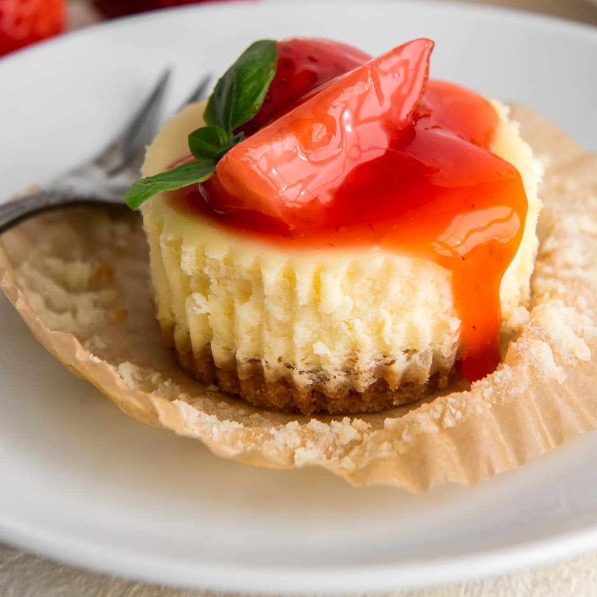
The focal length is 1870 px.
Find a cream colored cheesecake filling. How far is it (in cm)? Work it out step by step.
Pixel: (315, 290)
Edges: (152, 276), (526, 300)
Span in pixels = √((526 − 152)² + (300 − 276)²) = 375 px
True span ≈ 5.8 cm
Depth = focal length × true span / span in pixels = 1870 × 5.8 / 375 = 28.9 cm
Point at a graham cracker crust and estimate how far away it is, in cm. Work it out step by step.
Pixel: (304, 395)
Edges: (184, 372), (445, 388)
Span in pixels = √((445 − 184)² + (388 − 372)²) = 261 px
True span ≈ 4.1 cm
Depth = focal length × true span / span in pixels = 1870 × 4.1 / 261 = 29.4 cm
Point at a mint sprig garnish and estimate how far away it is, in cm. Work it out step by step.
Pixel: (219, 122)
Edges: (137, 208), (277, 45)
Span in pixels = √((277 − 137)² + (208 − 45)²) = 215 px
True span ≈ 3.4 cm
Depth = focal length × true span / span in pixels = 1870 × 3.4 / 215 = 29.6 cm
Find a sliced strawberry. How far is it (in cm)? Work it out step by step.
Pixel: (324, 138)
Edges: (216, 207), (432, 47)
Span in pixels = √((432 − 216)² + (207 − 47)²) = 269 px
True span ≈ 4.1 cm
Depth = focal length × true span / span in pixels = 1870 × 4.1 / 269 = 28.5 cm
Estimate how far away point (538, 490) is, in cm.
26.7
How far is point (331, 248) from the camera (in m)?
0.284
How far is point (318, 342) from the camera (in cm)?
29.0
